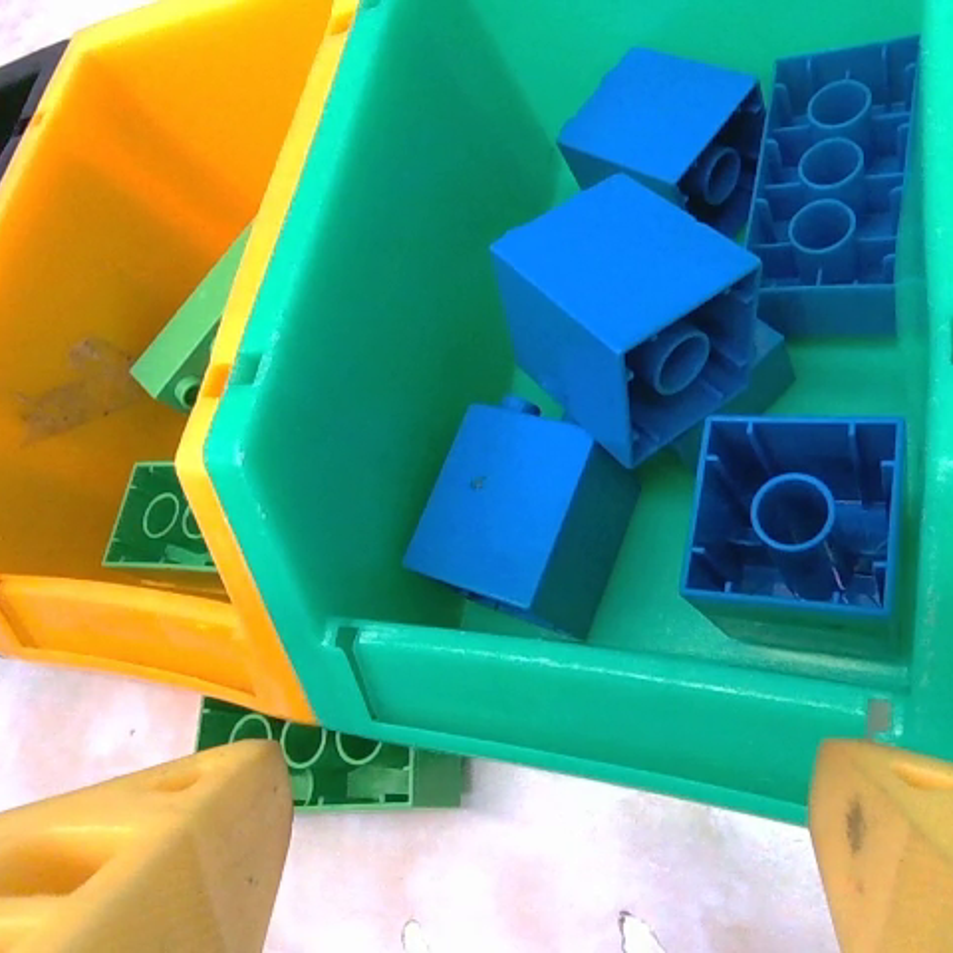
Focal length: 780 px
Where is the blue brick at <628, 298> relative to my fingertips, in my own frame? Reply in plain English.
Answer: Reaching the blue brick at <628, 298> means the fingers travel 1.3 cm right, 4.4 cm up and 6.2 cm forward.
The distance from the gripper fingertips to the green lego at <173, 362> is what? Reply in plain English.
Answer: Right now, the green lego at <173, 362> is 18.4 cm from the gripper tips.
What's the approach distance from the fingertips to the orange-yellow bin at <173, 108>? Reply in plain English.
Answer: In the pointing direction, the distance still to close between the jaws and the orange-yellow bin is 19.4 cm.
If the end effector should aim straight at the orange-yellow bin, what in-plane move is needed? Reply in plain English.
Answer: To center the orange-yellow bin on the tool axis, the gripper moves 11.3 cm left and 7.3 cm up.
